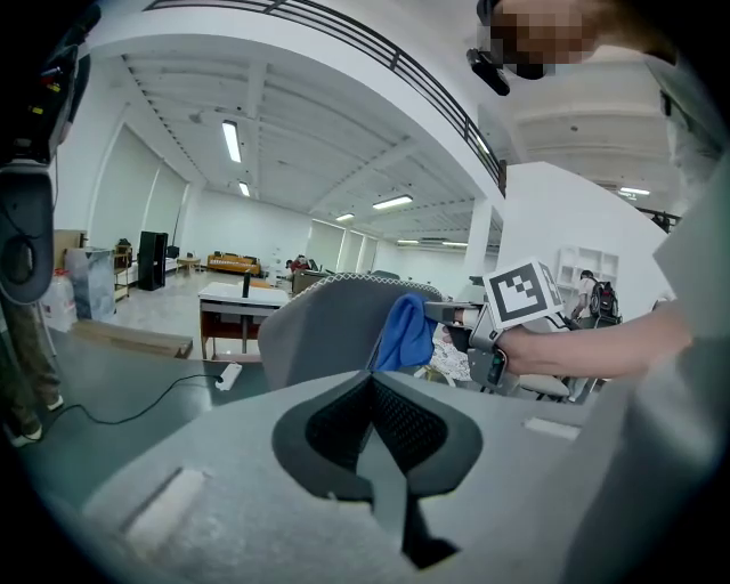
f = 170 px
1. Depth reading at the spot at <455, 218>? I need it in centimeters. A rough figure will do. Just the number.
391
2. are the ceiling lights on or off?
switched on
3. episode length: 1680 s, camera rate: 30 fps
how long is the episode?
1680 s
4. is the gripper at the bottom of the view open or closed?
it looks closed, with the tips of its two black jaws meeting.
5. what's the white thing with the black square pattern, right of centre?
it's a cube-shaped marker with a black and white code printed on it.
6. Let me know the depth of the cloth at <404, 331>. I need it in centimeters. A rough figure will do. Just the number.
31
